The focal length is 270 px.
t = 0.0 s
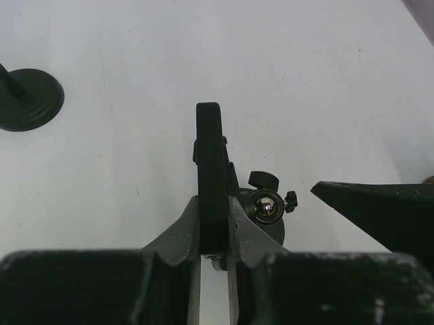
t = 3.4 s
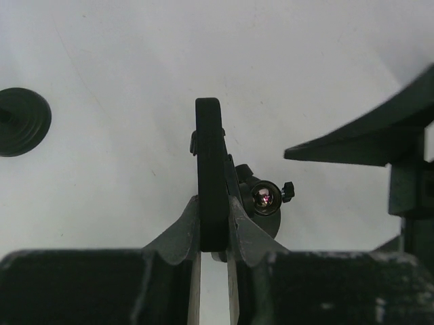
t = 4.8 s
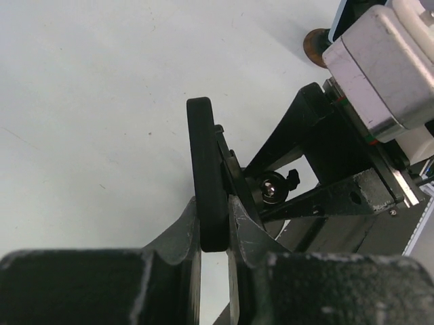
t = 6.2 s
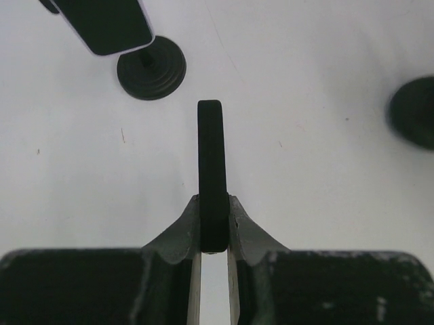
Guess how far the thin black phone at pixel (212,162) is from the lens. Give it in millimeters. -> 123 millimeters.
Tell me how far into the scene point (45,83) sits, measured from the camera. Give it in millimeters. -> 450 millimeters.
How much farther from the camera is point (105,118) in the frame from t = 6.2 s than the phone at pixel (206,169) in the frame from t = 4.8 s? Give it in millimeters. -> 305 millimeters.
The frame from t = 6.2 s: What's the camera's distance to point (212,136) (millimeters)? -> 129 millimeters.
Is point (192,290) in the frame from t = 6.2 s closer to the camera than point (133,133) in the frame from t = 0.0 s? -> Yes.
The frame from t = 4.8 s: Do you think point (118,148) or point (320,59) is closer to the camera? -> Point (118,148).
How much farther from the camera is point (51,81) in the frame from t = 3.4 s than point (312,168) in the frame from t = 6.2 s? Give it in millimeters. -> 60 millimeters.
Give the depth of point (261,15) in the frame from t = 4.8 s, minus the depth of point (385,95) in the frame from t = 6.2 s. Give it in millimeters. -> 129 millimeters.
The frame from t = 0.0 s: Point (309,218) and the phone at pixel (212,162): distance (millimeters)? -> 305 millimeters.
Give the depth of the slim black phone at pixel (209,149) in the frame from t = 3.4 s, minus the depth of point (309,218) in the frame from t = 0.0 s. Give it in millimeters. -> -259 millimeters.
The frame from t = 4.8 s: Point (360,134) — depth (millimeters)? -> 135 millimeters.
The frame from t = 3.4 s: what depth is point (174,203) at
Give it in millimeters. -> 379 millimeters.
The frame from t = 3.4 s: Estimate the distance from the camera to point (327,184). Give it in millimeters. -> 381 millimeters.
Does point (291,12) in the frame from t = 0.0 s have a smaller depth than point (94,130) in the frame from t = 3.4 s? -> No.
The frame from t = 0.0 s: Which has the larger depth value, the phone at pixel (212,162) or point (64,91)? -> Point (64,91).
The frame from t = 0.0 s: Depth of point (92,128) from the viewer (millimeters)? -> 414 millimeters.
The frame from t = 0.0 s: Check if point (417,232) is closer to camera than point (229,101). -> Yes.
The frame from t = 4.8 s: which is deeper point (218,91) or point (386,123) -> Point (218,91).
